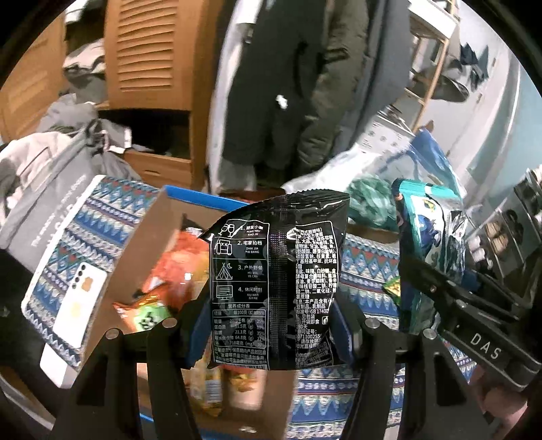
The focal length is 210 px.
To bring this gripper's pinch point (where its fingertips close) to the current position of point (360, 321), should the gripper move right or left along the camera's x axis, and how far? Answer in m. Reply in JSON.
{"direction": "right", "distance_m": 0.039}

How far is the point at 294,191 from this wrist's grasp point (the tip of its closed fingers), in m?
0.469

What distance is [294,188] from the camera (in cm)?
57.2

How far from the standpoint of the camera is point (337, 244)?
10.2cm

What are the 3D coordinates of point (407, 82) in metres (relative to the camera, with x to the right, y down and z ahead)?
(0.374, -0.396, 0.365)

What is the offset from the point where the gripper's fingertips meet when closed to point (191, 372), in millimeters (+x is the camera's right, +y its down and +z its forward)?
(-94, 140, 65)

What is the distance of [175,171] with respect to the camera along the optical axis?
0.744m

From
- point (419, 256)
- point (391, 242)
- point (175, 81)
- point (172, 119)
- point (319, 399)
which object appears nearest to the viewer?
point (419, 256)

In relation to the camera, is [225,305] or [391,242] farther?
[391,242]

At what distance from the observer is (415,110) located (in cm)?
56.5

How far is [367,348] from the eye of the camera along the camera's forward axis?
64 millimetres

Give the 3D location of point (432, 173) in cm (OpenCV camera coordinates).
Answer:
(44.6, -15.0, 42.7)

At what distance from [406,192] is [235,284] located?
134mm

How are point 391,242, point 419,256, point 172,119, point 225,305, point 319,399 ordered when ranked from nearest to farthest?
point 225,305
point 419,256
point 319,399
point 391,242
point 172,119

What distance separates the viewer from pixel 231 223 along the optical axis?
103 mm

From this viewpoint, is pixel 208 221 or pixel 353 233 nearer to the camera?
pixel 208 221

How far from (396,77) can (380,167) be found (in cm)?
31.6

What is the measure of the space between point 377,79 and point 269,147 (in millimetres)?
355

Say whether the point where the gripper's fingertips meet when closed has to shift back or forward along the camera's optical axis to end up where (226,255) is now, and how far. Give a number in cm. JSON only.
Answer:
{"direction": "back", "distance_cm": 3.2}

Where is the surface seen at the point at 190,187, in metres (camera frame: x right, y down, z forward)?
(-0.323, -0.168, 0.797)

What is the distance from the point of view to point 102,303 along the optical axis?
16.8cm

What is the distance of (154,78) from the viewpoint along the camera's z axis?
44.9cm

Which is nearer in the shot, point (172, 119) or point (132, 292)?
point (132, 292)

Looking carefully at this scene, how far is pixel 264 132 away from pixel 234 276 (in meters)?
0.506

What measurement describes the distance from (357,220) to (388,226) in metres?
0.119

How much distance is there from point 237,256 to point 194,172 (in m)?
0.749

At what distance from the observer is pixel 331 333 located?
89 millimetres
